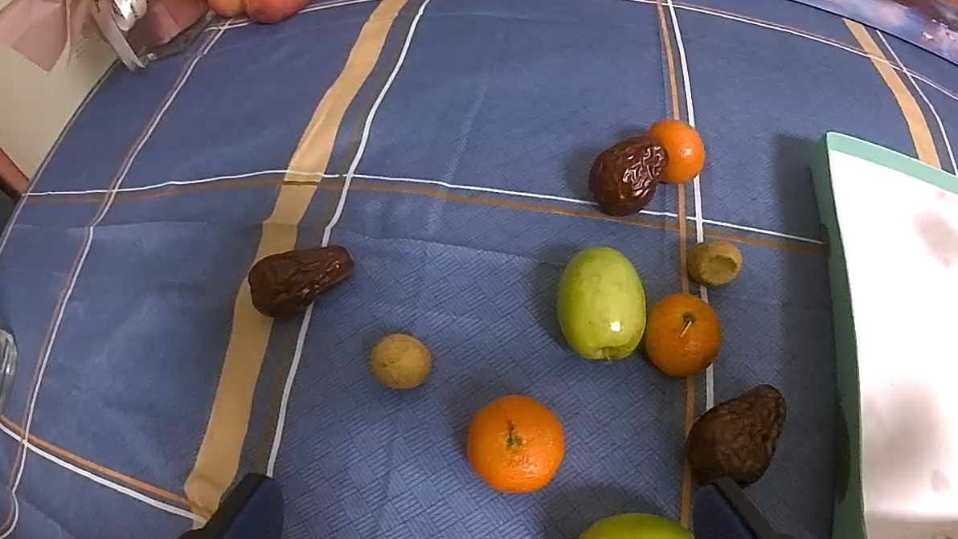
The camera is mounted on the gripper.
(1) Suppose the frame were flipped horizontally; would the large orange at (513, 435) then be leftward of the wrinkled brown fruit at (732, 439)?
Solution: no
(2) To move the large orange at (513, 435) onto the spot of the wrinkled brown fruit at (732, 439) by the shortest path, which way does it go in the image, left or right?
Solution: right
